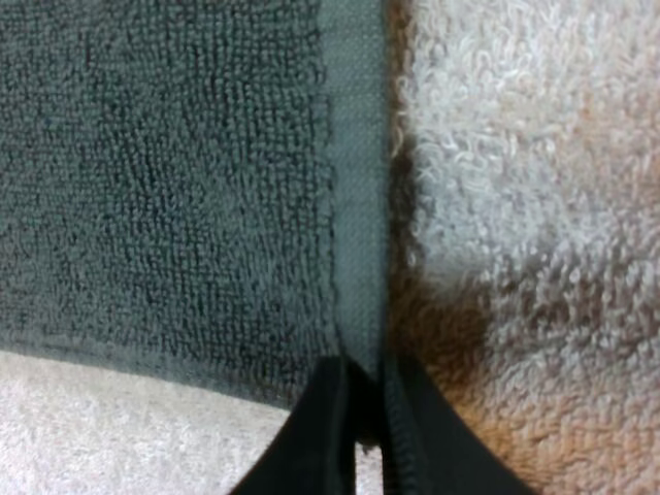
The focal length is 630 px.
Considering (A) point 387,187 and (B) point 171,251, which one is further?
(B) point 171,251

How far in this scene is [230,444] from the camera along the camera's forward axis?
0.16m

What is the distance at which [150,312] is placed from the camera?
0.14 metres

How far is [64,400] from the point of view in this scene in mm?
178

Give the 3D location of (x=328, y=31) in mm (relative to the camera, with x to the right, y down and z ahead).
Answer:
(-2, -39, 110)

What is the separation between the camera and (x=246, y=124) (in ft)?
0.40

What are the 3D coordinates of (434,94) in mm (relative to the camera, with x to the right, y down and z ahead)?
(18, -30, 116)

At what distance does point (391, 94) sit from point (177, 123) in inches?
1.70

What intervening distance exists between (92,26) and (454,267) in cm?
8.7

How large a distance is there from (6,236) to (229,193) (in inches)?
2.63

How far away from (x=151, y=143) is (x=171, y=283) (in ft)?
0.10

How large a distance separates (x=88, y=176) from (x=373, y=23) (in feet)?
0.24

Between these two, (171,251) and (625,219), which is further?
(171,251)

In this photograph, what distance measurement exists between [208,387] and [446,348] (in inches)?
2.21

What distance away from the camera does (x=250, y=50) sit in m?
0.12

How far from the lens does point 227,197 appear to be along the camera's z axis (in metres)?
0.13

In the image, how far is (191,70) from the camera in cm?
12.2

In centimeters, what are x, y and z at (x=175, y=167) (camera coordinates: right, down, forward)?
(-3.3, -1.8, 13.0)

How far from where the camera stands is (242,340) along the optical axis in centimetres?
13.7

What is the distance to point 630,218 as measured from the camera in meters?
0.11
